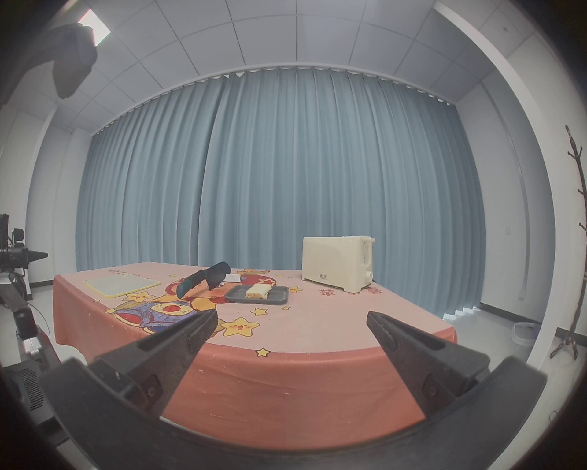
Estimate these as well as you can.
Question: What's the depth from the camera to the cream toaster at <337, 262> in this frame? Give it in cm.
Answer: approximately 46.2cm

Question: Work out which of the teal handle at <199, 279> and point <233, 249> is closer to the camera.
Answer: the teal handle at <199, 279>

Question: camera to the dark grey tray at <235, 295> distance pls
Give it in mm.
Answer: approximately 376mm

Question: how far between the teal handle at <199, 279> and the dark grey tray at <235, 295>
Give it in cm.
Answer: approximately 10.2cm

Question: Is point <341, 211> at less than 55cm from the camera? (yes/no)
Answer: no

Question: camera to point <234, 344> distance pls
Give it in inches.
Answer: approximately 7.9in

